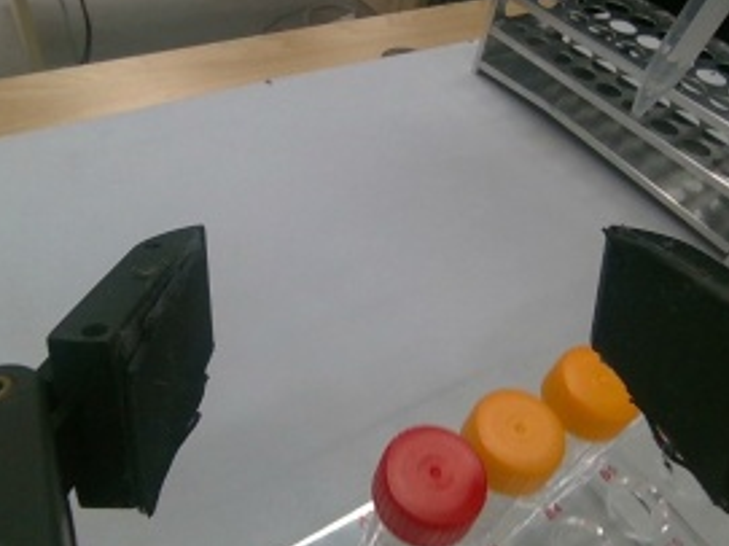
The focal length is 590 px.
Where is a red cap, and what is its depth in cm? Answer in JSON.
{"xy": [429, 482], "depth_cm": 11.0}
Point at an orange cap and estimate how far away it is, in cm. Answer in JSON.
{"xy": [512, 426], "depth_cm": 12.5}
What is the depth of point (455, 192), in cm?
37.0
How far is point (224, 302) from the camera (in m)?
0.290
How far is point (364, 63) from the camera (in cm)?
47.0
